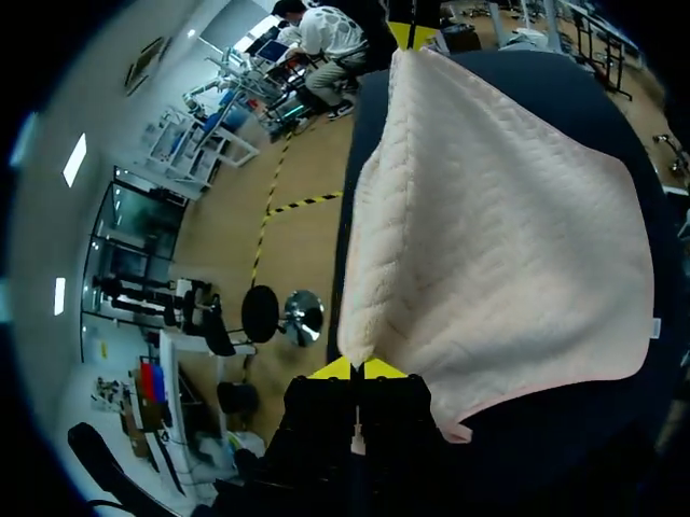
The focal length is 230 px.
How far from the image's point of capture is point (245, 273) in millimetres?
1788

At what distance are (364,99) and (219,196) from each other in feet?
9.283

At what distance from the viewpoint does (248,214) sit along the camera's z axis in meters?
1.992

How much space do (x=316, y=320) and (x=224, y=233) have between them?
64.92 inches

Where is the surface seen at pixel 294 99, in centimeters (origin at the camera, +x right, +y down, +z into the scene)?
(-56.8, -159.7, 169.3)

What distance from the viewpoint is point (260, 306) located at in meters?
1.054

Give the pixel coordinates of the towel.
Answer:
(496, 226)

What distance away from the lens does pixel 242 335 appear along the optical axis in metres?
1.644

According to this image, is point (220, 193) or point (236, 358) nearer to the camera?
point (236, 358)

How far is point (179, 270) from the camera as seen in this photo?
114.60 inches

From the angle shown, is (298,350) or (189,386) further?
(189,386)

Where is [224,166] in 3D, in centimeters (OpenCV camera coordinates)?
(-195.3, -151.9, 279.9)

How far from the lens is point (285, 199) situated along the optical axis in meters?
1.726

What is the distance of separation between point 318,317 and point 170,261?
153.92 inches

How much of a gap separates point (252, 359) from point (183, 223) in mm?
3403

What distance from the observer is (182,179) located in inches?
102.29

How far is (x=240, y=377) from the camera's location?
4.925 ft

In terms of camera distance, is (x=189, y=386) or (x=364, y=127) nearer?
(x=364, y=127)
